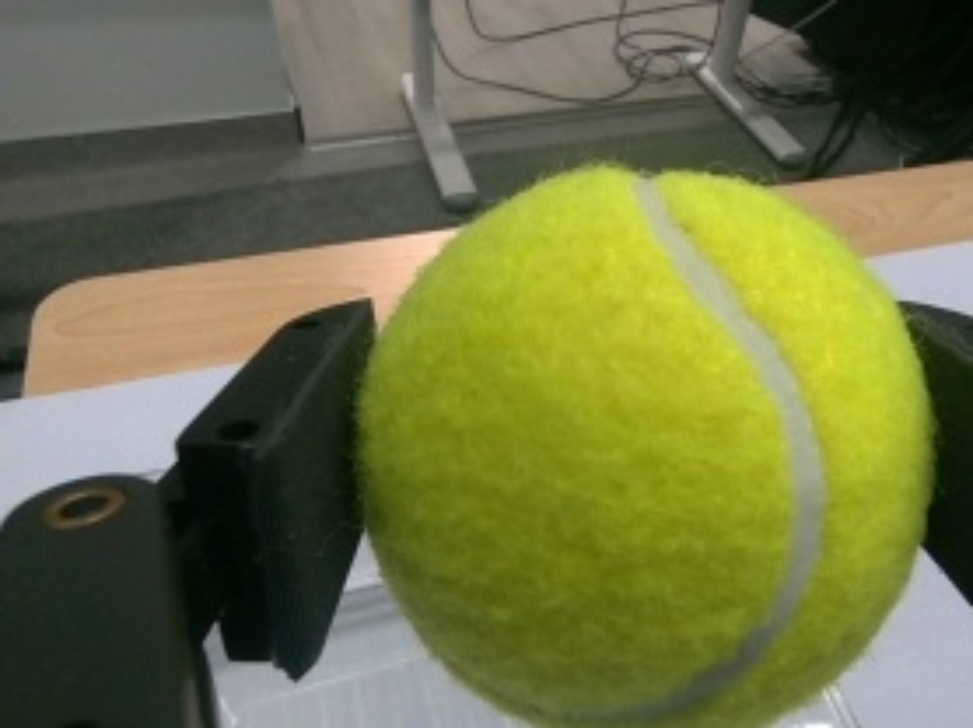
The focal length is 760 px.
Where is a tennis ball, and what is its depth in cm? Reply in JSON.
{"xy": [645, 411], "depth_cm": 7.4}
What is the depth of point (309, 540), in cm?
8.4
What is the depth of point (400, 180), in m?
1.658
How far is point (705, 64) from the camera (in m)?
2.058
